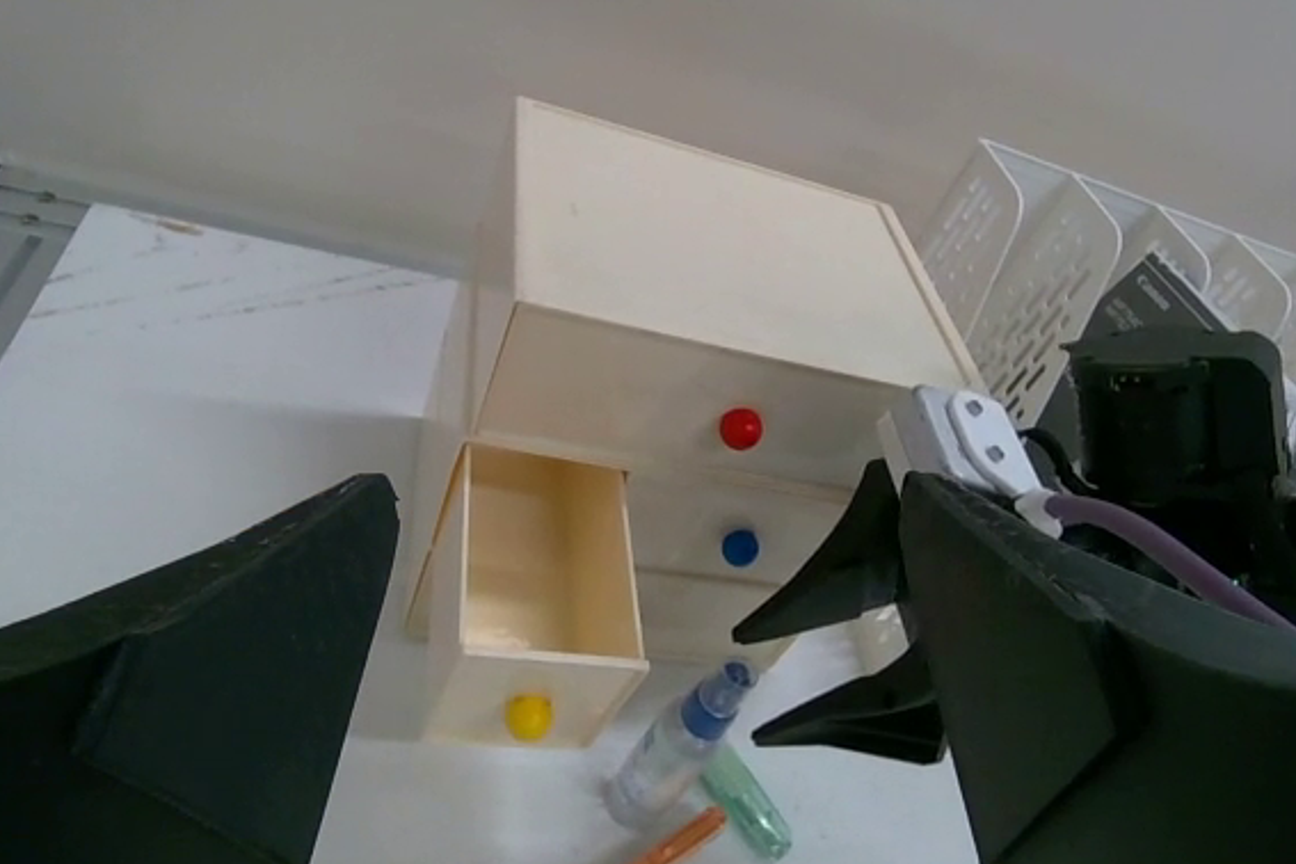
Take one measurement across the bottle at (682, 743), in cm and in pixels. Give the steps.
Physical size ~ 3.1 cm
Edges: (653, 721), (706, 761)
Size in the image = sqrt((706 - 653)**2 + (761 - 721)**2) = 66 px
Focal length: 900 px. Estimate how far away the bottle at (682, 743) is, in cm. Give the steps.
Depth = focal length * physical size / size in the image = 900 * 3.1 / 66 = 42.3 cm
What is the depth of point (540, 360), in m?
0.359
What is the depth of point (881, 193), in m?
0.752
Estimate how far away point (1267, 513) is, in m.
0.310
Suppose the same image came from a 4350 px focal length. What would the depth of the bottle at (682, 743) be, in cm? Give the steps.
Depth = focal length * physical size / size in the image = 4350 * 3.1 / 66 = 204.3 cm
